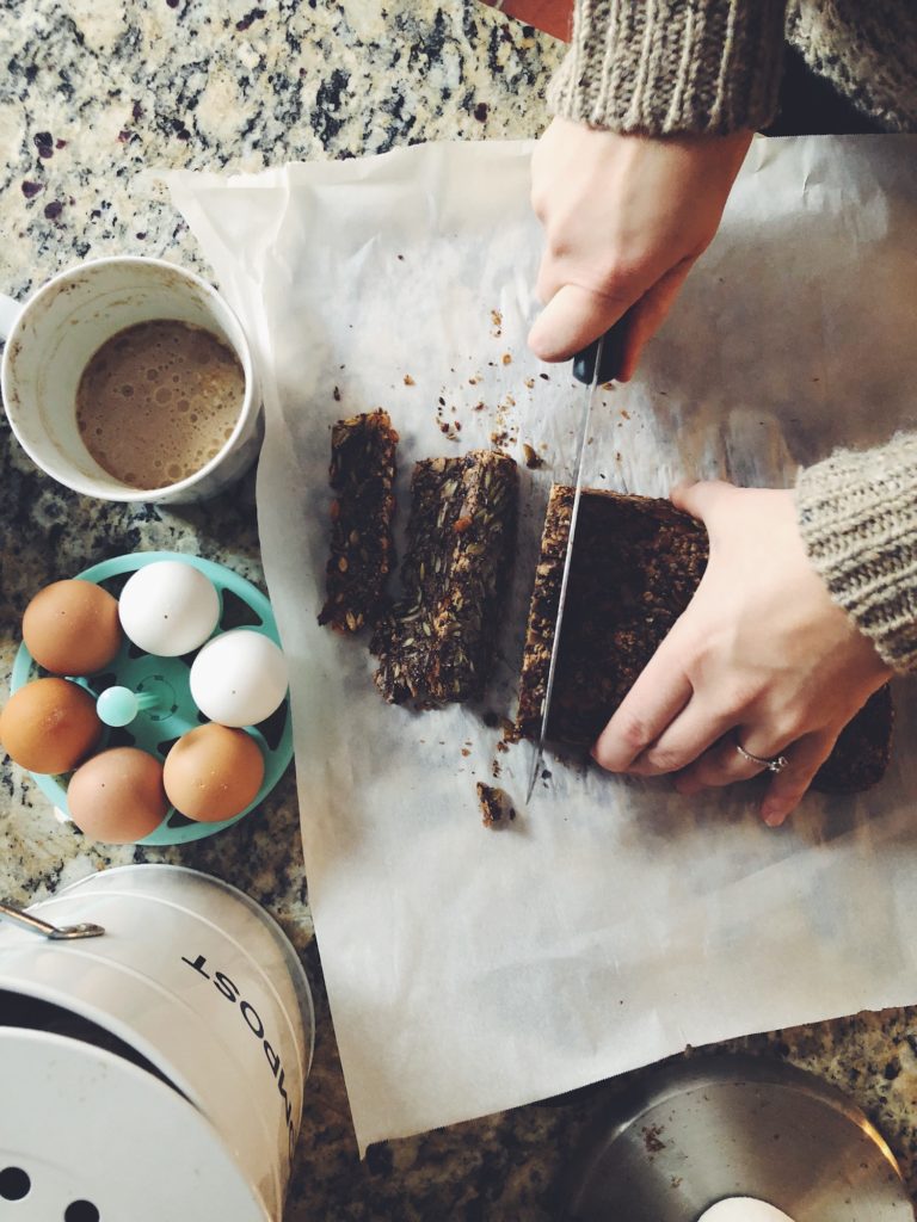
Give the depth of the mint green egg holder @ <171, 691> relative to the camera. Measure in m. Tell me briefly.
0.598 metres, roughly.
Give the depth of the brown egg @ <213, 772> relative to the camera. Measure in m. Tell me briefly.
0.556 metres from the camera.
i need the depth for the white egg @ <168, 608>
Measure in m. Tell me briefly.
Approximately 0.559 metres.
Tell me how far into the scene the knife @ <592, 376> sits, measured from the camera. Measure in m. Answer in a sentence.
It's about 0.555 metres away.
